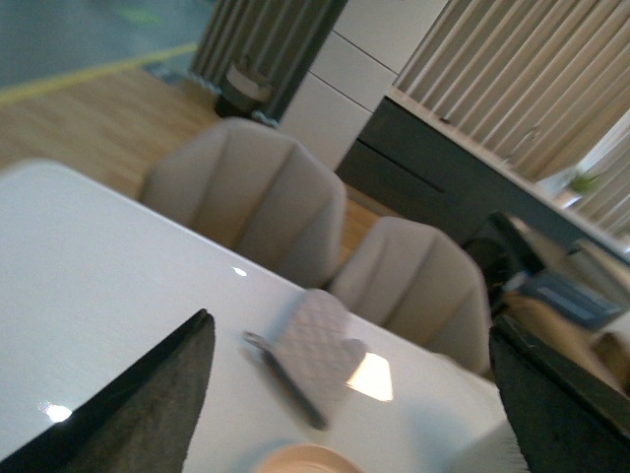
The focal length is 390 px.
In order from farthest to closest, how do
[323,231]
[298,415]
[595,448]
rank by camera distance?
1. [323,231]
2. [298,415]
3. [595,448]

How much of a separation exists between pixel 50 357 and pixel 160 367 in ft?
1.507

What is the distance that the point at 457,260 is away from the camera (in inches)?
38.22

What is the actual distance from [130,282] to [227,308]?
15.2cm

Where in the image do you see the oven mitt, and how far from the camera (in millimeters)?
(315, 351), 620 millimeters

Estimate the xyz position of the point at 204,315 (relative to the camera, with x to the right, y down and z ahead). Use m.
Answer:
(-0.027, 0.018, 0.095)

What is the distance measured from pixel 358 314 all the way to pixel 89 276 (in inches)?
23.78

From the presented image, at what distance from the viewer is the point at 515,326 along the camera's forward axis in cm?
9.3

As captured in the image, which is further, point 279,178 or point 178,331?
point 279,178

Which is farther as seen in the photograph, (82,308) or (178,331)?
(82,308)

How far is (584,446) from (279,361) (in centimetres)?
51.8

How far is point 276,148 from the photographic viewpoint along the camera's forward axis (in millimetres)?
916

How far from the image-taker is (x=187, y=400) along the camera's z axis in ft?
0.273

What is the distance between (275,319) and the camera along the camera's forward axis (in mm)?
673

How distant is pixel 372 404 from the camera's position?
2.098 feet

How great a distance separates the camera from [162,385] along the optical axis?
72mm

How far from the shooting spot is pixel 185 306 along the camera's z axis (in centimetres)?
59.4

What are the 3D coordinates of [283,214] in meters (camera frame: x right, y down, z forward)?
(-0.072, -0.065, 0.937)
